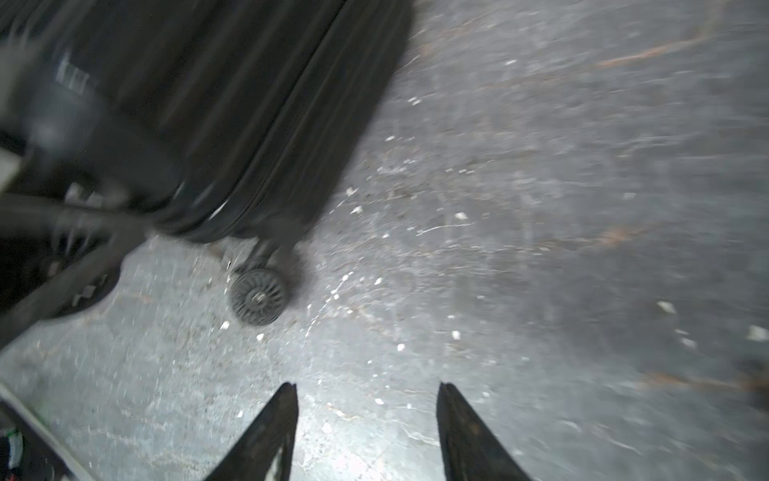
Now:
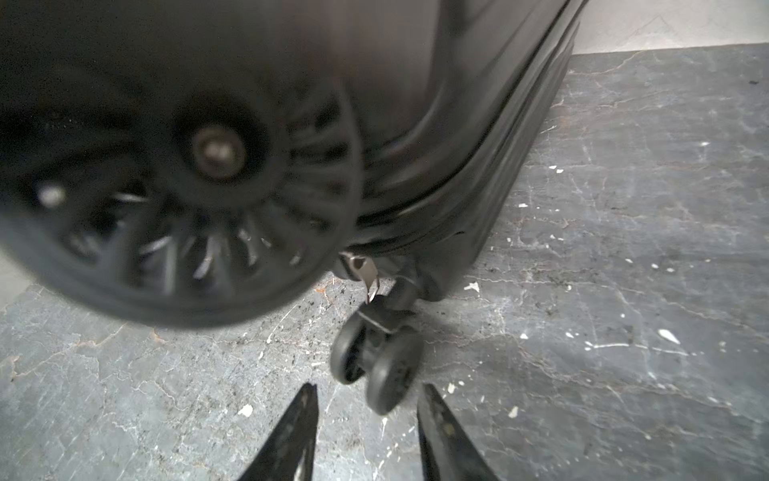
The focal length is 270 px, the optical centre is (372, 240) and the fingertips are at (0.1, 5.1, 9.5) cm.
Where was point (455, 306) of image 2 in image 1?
[346, 226]
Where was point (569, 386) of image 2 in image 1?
[407, 258]
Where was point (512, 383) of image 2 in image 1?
[378, 265]
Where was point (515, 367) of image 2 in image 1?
[379, 256]
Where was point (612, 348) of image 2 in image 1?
[431, 230]
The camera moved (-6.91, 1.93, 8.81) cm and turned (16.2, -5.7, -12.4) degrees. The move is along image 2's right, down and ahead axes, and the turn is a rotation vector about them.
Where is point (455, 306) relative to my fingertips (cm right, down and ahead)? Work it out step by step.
Same point in image 1: (346, 226)
Lens distortion: small
Corrected for the turn = (346, 226) rotated by (-16.2, 5.7, 12.4) degrees = (368, 300)
Shift in x = 368 - 455 = -87 px
Pixels from centre = 368 - 372 = -4 px
Depth = (focal length * move right - pixels from centre * move ahead) / shift = (270 * (-6.91) - (-4) * 8.81) / (-87) = (-1865.7 - (-35.24)) / (-87) = -1830.46 / (-87) = 21.0 cm
Right of the camera: about 6.5 cm
Down from the camera: about 4.8 cm
From the fingertips = (right, down, depth) - fingertips = (6.5, 4.8, 21.0) - (0.1, 5.1, 9.5) = (6.4, -0.3, 11.5) cm
Between the fingers? no
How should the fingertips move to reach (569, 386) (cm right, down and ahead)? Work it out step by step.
Same point in image 1: (407, 258)
Lens distortion: small
Corrected for the turn = (407, 258) rotated by (-16.2, 5.7, 12.4) degrees = (424, 350)
Shift in x = 424 - 569 = -145 px
Pixels from centre = 424 - 372 = 52 px
Depth = (focal length * move right - pixels from centre * move ahead) / shift = (270 * (-6.91) - 52 * 8.81) / (-145) = (-1865.7 - 458.12) / (-145) = -2323.82 / (-145) = 16.0 cm
Right of the camera: about 11.7 cm
Down from the camera: about 8.0 cm
From the fingertips = (right, down, depth) - fingertips = (11.7, 8.0, 16.0) - (0.1, 5.1, 9.5) = (11.6, 2.9, 6.5) cm
Between the fingers? no
